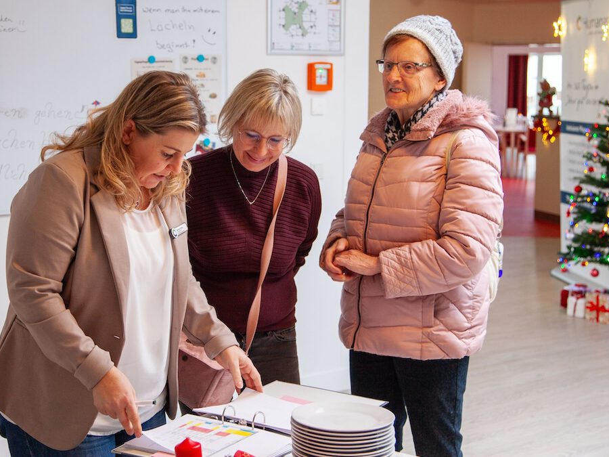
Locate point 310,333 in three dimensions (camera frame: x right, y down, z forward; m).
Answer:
(0.03, 0.57, 4.15)

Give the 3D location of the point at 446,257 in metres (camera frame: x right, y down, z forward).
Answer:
(0.39, 0.08, 2.08)

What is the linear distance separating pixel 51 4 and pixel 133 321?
81.7 inches

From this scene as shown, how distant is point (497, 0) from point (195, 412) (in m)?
10.9

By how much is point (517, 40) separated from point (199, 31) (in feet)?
30.1

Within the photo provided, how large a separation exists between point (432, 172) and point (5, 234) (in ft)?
6.68

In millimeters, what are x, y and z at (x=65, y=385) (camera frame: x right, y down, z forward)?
(-519, 341, 1634)

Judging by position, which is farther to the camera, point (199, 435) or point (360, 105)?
point (360, 105)

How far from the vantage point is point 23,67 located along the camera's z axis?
10.5ft

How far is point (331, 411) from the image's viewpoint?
1602 millimetres

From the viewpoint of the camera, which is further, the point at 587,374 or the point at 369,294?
the point at 587,374

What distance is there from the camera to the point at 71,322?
155 cm

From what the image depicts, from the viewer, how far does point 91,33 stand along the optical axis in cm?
335

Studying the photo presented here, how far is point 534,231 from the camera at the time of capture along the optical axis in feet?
31.6

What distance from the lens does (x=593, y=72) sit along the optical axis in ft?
22.9

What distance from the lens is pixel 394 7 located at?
1057 centimetres

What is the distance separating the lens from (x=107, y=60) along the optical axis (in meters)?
3.41

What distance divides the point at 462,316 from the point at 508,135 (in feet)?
46.7

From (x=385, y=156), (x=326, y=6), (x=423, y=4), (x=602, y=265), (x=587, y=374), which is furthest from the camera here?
(x=423, y=4)

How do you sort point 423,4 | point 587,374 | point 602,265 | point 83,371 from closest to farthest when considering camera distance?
point 83,371 < point 587,374 < point 602,265 < point 423,4

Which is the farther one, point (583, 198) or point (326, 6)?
point (583, 198)

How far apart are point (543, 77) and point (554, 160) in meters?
11.1

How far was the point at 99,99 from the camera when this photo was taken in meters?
3.42
